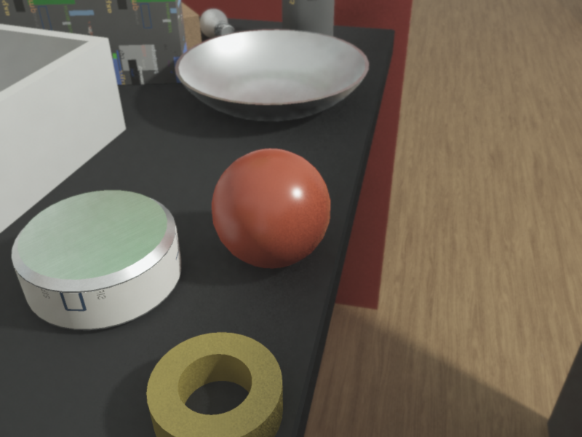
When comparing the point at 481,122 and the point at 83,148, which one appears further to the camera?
the point at 481,122

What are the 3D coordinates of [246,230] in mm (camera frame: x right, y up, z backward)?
(-23, -6, -305)

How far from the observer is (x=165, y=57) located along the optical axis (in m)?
0.54

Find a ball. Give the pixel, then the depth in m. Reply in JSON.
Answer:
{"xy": [270, 208], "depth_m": 0.300}

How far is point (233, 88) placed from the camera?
0.53 meters

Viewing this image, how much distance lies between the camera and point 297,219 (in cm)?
30.4

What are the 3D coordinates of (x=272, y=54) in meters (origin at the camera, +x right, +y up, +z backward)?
(-0.018, 0.156, -0.563)

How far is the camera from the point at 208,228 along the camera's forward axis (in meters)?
0.37

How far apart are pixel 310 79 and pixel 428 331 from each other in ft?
2.53

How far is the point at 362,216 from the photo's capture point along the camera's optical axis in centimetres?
109.6

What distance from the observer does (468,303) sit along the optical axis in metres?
1.24

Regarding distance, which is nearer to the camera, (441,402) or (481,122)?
(441,402)

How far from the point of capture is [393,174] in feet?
5.40

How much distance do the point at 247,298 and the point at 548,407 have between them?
902 mm

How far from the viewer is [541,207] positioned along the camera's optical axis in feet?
4.96

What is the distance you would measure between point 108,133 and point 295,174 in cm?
21.4

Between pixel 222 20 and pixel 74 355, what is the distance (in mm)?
431

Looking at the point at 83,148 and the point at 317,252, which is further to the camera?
the point at 83,148
